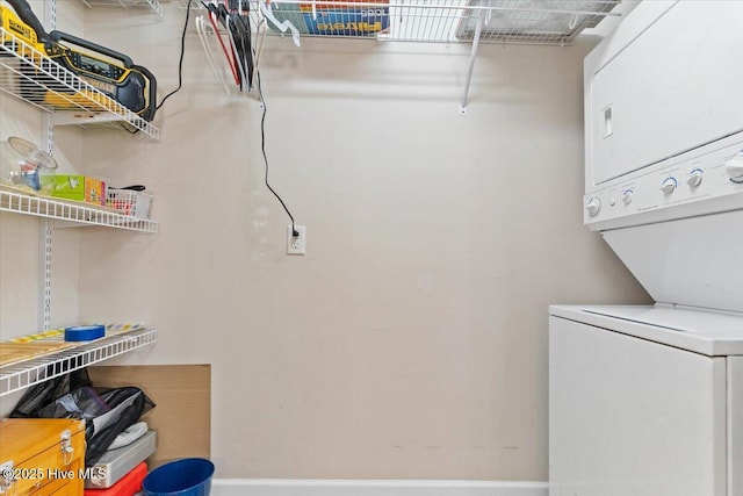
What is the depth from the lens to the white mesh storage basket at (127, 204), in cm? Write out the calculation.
Edges: (106, 201), (152, 206)
Physical span across the view ≈ 16.3 cm
Apparent span = √((152 - 106)² + (206 - 201)²) = 46 px
Focal length ≈ 380 px
Distance from the camera = focal length · physical span / apparent span = 380 · 16.3 / 46 = 134.7 cm
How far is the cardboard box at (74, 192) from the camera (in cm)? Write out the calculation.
Edges: (50, 183), (106, 193)
Physical span across the view ≈ 16.6 cm
Apparent span = √((106 - 50)² + (193 - 183)²) = 57 px
Distance from the camera = focal length · physical span / apparent span = 380 · 16.6 / 57 = 110.7 cm
